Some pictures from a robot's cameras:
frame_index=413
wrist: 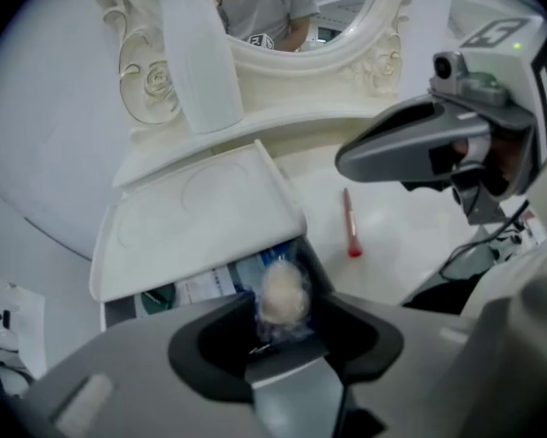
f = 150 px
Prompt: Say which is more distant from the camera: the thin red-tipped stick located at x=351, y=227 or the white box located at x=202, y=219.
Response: The thin red-tipped stick sits farther back.

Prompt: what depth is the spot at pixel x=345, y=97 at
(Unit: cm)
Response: It's 27.8 centimeters away.

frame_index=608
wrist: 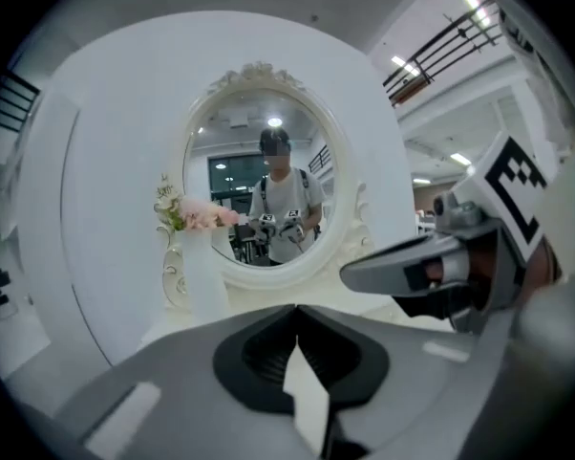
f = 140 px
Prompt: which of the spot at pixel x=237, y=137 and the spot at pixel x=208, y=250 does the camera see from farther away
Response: The spot at pixel x=237, y=137, I'd say.

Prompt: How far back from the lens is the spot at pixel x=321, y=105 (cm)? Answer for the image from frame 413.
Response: Maybe 23.4 centimeters.

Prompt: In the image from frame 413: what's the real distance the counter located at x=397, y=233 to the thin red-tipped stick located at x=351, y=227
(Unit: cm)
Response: roughly 8.0 centimeters

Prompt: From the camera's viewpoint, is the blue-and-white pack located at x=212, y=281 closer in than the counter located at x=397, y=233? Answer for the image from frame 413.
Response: yes

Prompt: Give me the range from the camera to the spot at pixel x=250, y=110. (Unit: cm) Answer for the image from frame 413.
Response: Depth: 23.5 centimeters.

